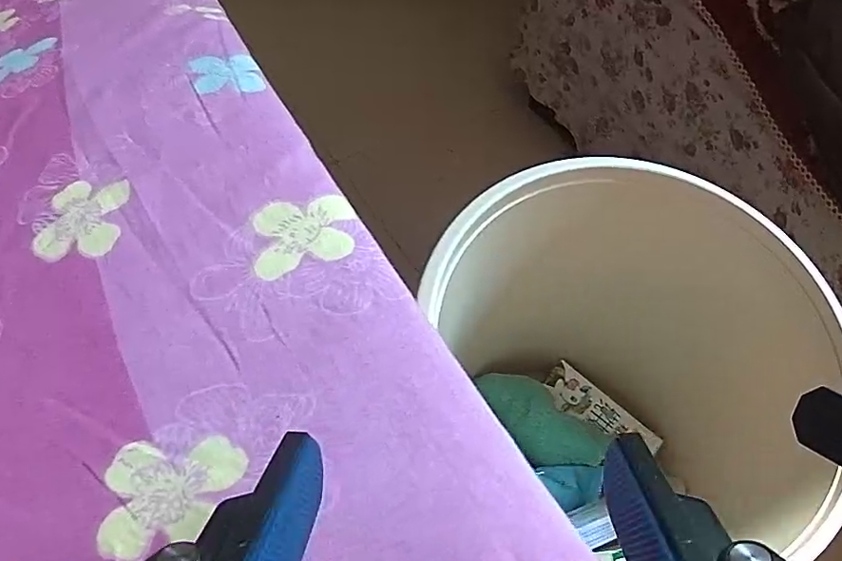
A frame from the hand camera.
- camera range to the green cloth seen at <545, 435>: 43.7 centimeters
